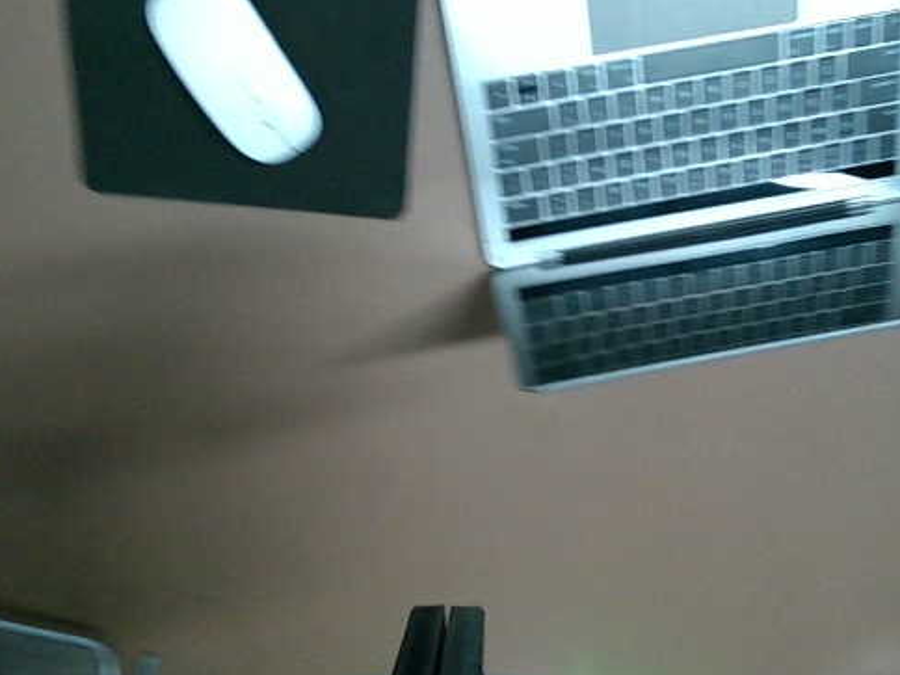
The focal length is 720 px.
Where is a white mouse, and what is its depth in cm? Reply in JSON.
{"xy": [211, 32], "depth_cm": 41.3}
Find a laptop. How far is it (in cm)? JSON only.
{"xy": [694, 97], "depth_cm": 45.7}
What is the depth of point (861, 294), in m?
0.354
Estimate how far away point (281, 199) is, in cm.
47.1
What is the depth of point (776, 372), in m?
0.548
